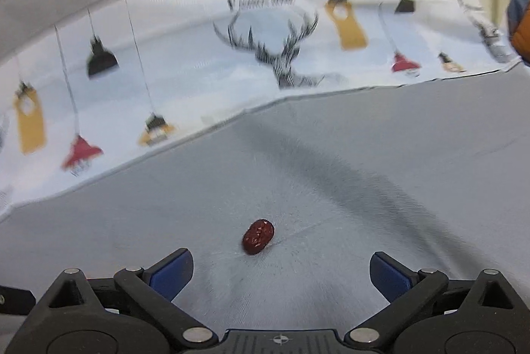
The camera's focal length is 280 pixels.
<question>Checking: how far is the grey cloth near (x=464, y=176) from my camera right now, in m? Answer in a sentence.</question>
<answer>The grey cloth near (x=464, y=176) has a depth from the camera of 0.261 metres.</answer>
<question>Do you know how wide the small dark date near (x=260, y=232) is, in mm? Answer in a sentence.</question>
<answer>For the small dark date near (x=260, y=232), the width is 20 millimetres.</answer>
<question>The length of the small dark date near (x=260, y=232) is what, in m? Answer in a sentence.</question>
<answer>In real life, the small dark date near (x=260, y=232) is about 0.032 metres long.</answer>
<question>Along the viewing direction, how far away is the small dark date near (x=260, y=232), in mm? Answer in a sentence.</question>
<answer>The distance from the camera to the small dark date near (x=260, y=232) is 235 millimetres.</answer>
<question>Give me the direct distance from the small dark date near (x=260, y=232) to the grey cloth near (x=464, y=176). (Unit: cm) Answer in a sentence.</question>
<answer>Measured in 3D, the distance from the small dark date near (x=260, y=232) to the grey cloth near (x=464, y=176) is 22.2 centimetres.</answer>
